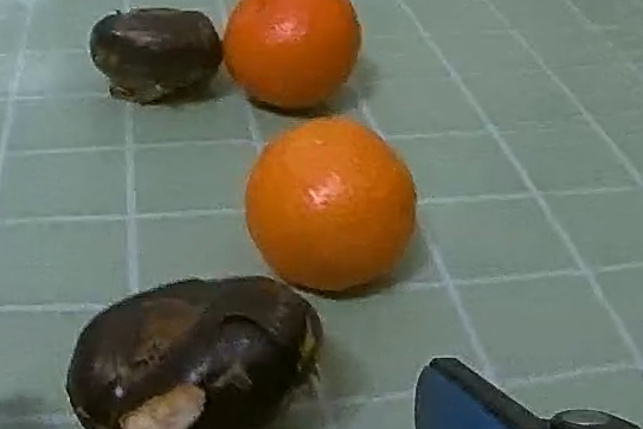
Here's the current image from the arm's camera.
Input: If I poke the dark fruit seen at (x=179, y=369) on its left side, will it slide toward the centre of the photo?
Output: yes
Input: If a scanner read the photo column by column starting from the right, which would it reach first: the small orange fruit seen at (x=329, y=203) or the dark fruit seen at (x=179, y=369)?
Output: the small orange fruit
Input: If you crop this photo a little at a time from the bottom edge, which of the small orange fruit seen at (x=329, y=203) or the dark fruit seen at (x=179, y=369) gets cut off first?
Output: the dark fruit
